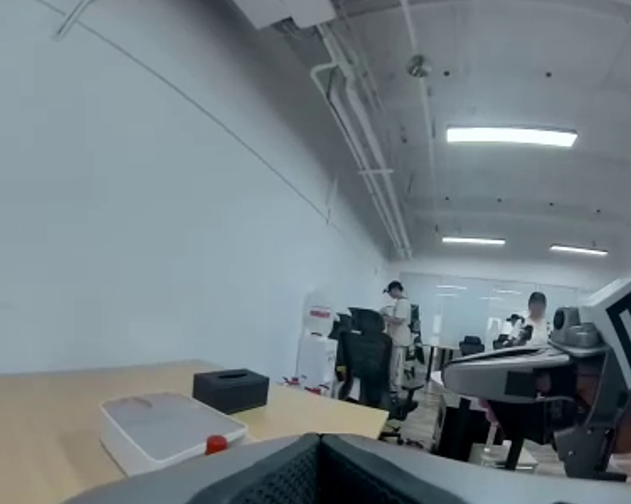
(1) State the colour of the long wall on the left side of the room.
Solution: The wall on the left is white.
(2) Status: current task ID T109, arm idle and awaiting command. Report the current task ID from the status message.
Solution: T109
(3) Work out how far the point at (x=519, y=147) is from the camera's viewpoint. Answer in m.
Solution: 2.90
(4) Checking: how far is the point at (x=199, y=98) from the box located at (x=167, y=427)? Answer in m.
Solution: 1.59
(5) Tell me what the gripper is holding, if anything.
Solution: The gripper doesn't appear to be holding anything.
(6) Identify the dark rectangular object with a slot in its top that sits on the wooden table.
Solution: It looks like a tissue box.
